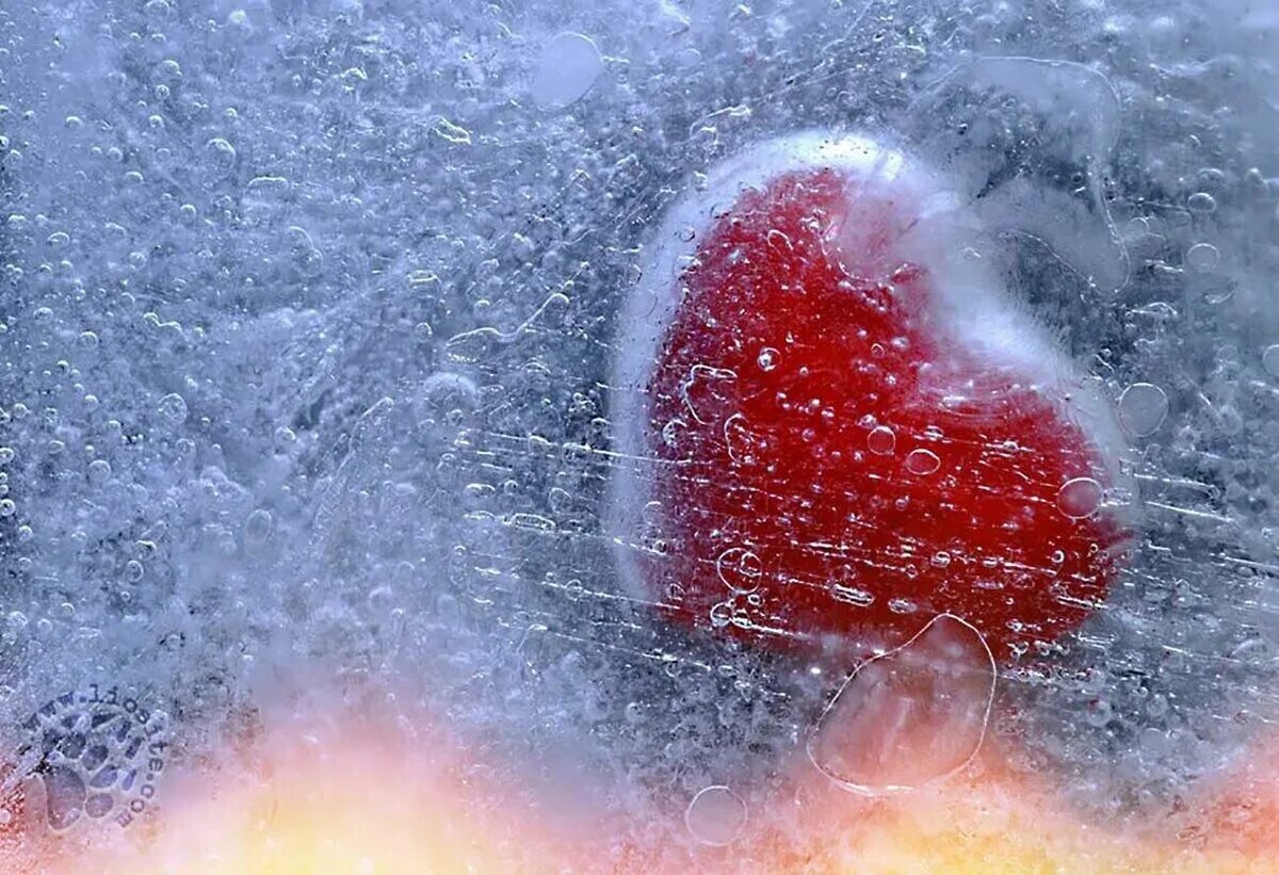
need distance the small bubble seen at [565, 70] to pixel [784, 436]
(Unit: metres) Around 0.038 m.
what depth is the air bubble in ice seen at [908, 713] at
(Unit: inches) Its depth is about 5.4 in.
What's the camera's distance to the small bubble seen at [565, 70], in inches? I'd say 5.5 in.
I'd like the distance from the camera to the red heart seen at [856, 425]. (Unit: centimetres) It's roughly 13.6 cm from the lens.
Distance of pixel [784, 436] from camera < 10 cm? no
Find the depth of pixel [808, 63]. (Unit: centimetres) Approximately 14.0 cm.
